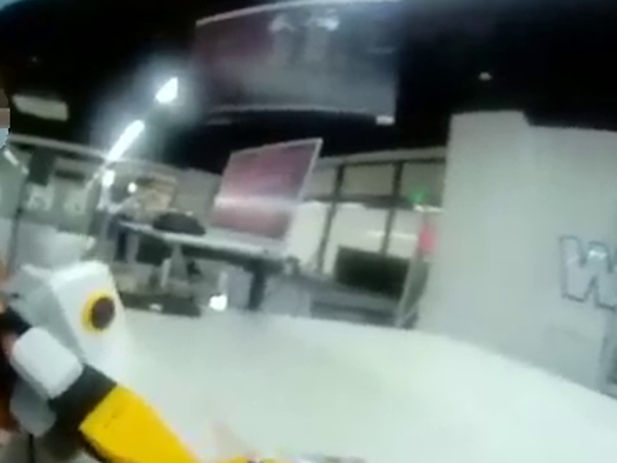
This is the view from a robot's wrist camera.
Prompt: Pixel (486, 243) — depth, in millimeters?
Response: 2616 millimeters

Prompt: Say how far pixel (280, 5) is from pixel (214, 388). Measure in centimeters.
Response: 90.4 centimeters

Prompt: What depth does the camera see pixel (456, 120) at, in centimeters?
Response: 297.5 centimeters

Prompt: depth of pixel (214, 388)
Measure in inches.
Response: 11.0 inches

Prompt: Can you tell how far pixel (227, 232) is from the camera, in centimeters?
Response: 84.0 centimeters

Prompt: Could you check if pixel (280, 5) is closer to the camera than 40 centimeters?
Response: no

